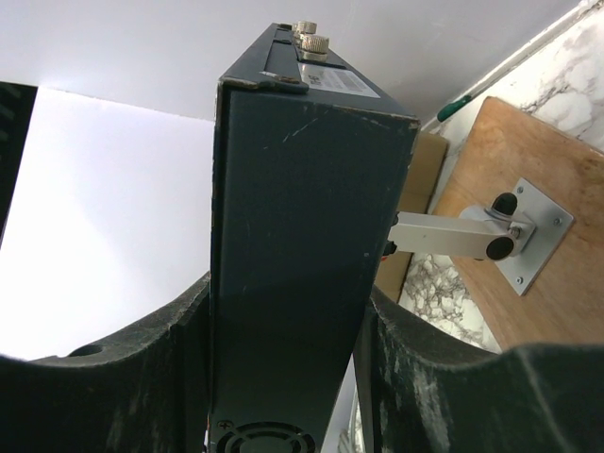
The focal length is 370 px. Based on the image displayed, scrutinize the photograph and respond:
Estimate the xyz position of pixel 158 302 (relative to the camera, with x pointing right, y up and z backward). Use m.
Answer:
(-0.368, -0.184, -0.924)

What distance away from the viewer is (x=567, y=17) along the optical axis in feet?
1.408

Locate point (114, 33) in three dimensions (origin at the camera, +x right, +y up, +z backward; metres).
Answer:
(-0.345, 0.354, -0.662)

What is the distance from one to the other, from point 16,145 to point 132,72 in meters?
2.204

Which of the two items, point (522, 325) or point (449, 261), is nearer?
point (522, 325)

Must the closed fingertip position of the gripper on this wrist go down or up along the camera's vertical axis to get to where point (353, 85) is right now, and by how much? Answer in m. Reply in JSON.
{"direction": "up", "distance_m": 0.060}

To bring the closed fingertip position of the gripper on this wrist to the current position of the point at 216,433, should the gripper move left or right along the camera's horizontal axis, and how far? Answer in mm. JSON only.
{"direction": "left", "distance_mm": 25}

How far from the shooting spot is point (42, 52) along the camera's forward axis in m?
0.766

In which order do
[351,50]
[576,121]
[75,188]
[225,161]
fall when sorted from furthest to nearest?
[75,188] > [351,50] > [576,121] > [225,161]

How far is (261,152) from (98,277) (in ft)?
3.207

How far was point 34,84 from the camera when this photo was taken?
0.932 metres

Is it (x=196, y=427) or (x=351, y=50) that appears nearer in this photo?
(x=196, y=427)

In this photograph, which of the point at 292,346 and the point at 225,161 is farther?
the point at 292,346

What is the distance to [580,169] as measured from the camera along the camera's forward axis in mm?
352

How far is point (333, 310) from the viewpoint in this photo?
0.105m

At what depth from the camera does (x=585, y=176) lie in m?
0.345

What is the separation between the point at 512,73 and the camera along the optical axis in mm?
514

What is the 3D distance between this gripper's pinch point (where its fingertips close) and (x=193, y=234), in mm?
845

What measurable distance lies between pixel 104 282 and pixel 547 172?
0.937 metres

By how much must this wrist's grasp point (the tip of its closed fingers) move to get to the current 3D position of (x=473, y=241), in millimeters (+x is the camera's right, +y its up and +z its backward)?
(170, 8, -211)

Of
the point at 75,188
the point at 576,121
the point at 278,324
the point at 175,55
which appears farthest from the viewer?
the point at 75,188

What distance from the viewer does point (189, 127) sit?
96.6cm

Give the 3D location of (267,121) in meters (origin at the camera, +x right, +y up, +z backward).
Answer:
(-0.008, 0.022, -0.076)

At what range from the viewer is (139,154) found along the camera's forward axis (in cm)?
94.2

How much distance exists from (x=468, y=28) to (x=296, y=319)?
552 mm

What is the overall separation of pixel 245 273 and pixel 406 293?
0.677 m
